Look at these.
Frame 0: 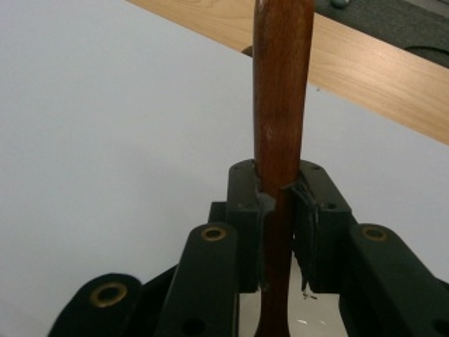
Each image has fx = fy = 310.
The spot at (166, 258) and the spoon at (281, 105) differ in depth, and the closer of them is the spoon at (281, 105).
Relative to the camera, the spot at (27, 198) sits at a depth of 196mm.
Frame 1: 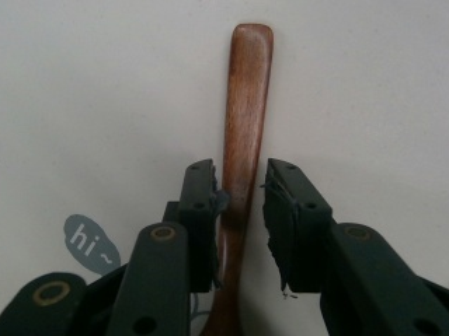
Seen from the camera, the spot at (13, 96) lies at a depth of 140mm.
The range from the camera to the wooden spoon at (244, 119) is 120mm.
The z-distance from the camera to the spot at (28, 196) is 137mm.
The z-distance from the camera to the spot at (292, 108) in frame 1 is 120mm.
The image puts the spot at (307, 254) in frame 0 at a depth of 80mm.
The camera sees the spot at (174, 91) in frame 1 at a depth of 128mm.
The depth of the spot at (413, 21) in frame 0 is 1073mm.
